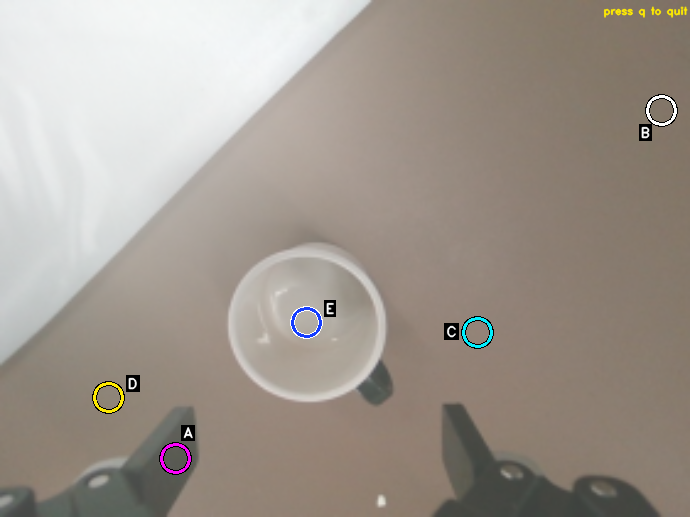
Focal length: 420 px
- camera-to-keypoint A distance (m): 0.130
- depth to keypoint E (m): 0.334
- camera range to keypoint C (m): 0.337
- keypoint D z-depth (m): 0.349
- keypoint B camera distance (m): 0.313
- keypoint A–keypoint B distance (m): 0.387
